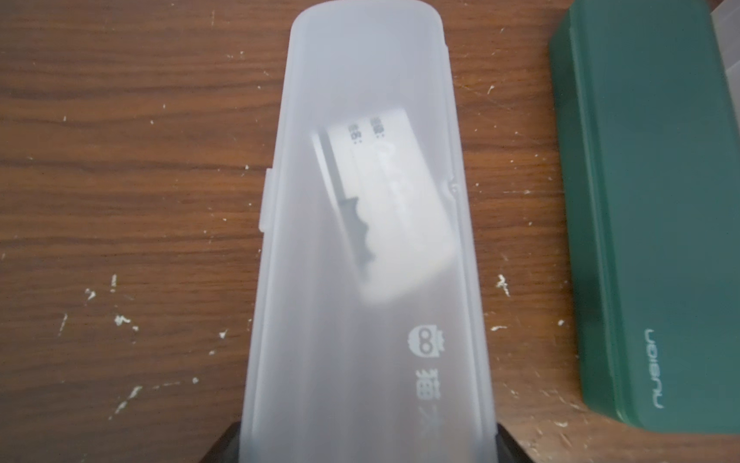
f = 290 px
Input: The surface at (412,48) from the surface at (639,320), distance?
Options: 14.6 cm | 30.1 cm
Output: 14.6 cm
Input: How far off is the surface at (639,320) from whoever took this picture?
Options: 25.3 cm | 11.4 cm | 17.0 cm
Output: 11.4 cm
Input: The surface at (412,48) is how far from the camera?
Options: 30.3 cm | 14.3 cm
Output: 14.3 cm
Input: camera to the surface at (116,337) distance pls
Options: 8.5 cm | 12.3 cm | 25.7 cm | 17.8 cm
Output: 12.3 cm
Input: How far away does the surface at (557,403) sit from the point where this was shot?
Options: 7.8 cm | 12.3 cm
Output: 12.3 cm
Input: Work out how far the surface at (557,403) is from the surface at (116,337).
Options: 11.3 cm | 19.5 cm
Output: 19.5 cm
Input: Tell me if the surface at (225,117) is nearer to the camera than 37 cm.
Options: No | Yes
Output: Yes
